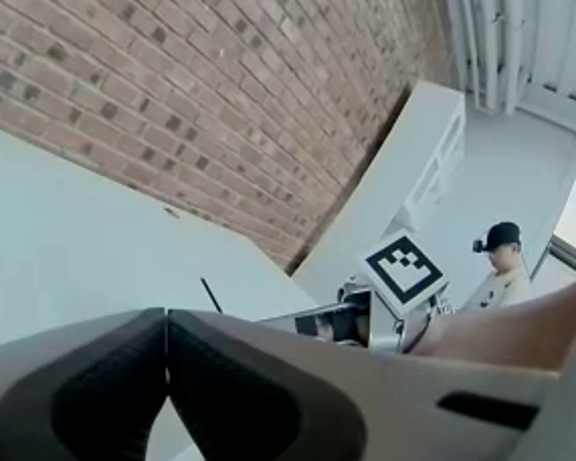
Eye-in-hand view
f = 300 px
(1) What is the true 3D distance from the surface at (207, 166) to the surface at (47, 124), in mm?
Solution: roughly 536 millimetres
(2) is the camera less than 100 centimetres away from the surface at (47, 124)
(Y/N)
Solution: Y
